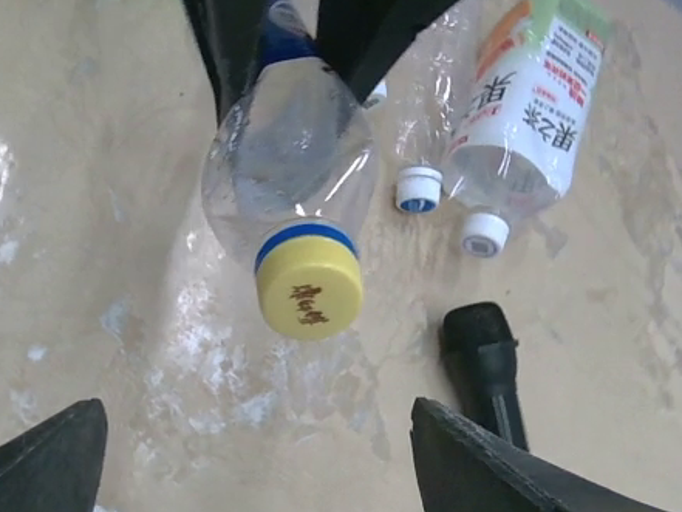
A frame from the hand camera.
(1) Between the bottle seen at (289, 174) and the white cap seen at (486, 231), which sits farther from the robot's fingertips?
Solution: white cap
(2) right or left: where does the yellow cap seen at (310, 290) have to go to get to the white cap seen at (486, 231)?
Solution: right
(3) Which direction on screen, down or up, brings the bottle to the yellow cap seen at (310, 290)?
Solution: down
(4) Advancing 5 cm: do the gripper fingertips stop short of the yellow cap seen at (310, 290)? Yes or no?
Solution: no
